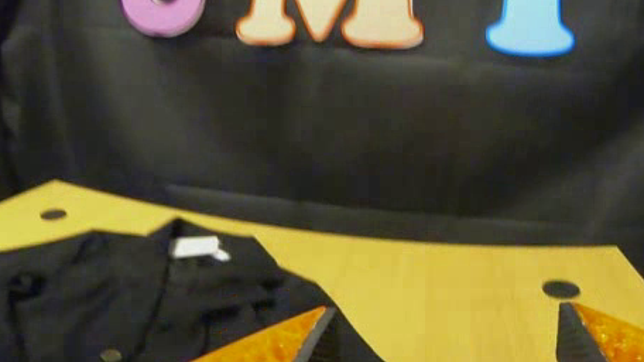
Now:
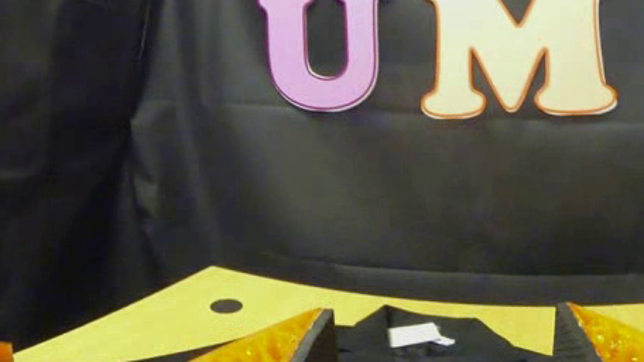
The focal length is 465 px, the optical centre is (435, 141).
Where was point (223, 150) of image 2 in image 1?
[77, 75]
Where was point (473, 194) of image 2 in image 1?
[280, 120]
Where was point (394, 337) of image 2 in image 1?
[178, 248]
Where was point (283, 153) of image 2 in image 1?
[125, 75]
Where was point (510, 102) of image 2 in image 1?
[318, 30]
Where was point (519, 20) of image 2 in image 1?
out of view
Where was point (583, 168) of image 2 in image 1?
[384, 100]
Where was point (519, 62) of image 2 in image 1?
out of view
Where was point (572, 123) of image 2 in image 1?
[378, 55]
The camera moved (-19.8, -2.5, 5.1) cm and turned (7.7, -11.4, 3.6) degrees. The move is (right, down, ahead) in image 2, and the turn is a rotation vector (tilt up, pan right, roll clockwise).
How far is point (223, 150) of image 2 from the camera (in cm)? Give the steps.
Same point in image 1: (77, 75)
Lens distortion: too large to triangulate
Estimated depth: about 96.4 cm
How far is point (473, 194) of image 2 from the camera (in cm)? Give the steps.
Same point in image 1: (280, 120)
Lens distortion: too large to triangulate
Estimated depth: about 87.5 cm
